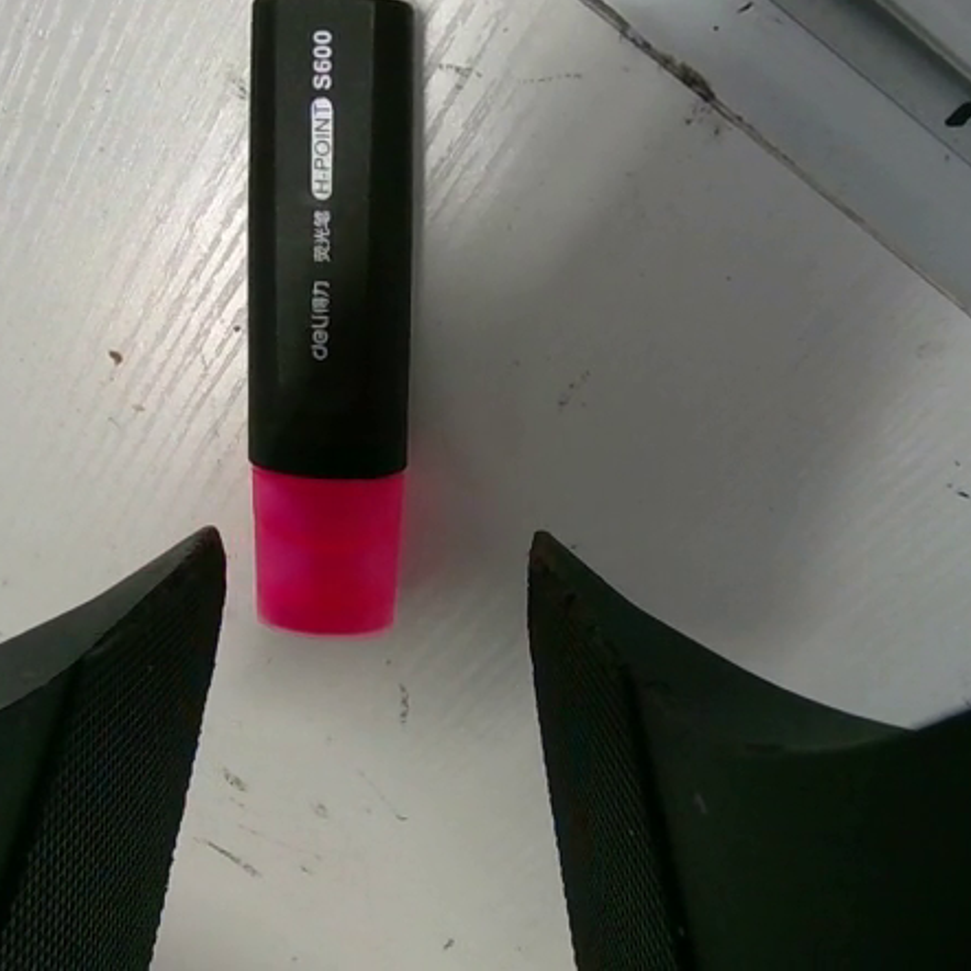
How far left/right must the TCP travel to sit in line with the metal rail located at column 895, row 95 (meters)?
Looks like 0.084 meters to the right.
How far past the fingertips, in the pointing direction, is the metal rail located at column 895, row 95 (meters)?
0.050 meters in the pointing direction.
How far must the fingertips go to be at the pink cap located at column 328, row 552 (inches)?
The fingertips are 0.3 inches from the pink cap located at column 328, row 552.
